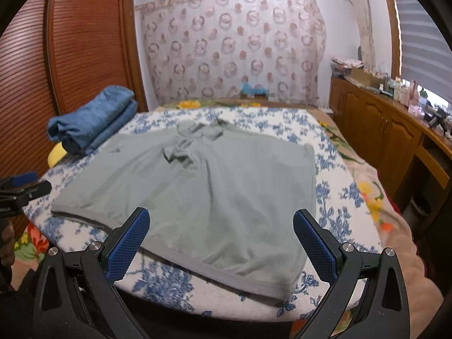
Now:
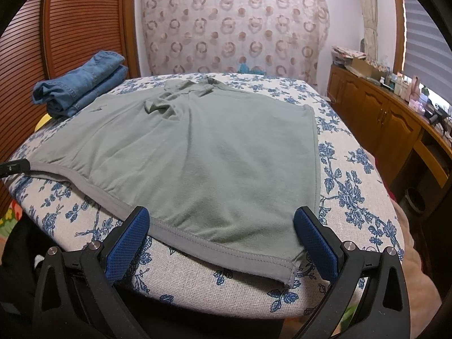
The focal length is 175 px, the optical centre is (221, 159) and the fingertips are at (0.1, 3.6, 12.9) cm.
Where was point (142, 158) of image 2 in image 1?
[173, 208]
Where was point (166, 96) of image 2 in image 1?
[182, 143]
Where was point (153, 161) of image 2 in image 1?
[184, 211]
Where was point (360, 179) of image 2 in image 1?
[350, 214]
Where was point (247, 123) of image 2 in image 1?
[256, 170]
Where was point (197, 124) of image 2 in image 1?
[215, 176]
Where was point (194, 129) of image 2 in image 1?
[213, 182]
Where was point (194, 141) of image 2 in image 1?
[214, 193]
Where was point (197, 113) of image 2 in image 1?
[212, 161]
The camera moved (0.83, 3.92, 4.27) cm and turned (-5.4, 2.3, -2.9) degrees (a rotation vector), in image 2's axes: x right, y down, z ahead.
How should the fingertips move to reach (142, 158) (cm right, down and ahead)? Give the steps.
Same point in image 1: (173, 208)
Lens distortion: too large to triangulate
Estimated depth ≈ 16.0 cm
Right of the camera ≈ -7.7 cm
Down from the camera ≈ -0.1 cm
From the fingertips = (right, down, depth) − fingertips = (-7.7, -0.1, 16.0) − (0.1, 3.6, 12.9) = (-7.8, -3.7, 3.1) cm
Would closing now pinch that exact spot? no
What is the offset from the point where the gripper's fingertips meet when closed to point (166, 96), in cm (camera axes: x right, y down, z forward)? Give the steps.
Same point in image 1: (182, 143)
Lens distortion: too large to triangulate
Estimated depth ≈ 29.2 cm
Right of the camera ≈ -10.0 cm
Down from the camera ≈ -11.3 cm
From the fingertips = (right, down, depth) − fingertips = (-10.0, -11.3, 29.2) − (0.1, 3.6, 12.9) = (-10.1, -14.9, 16.3) cm
Would closing now pinch that exact spot? no
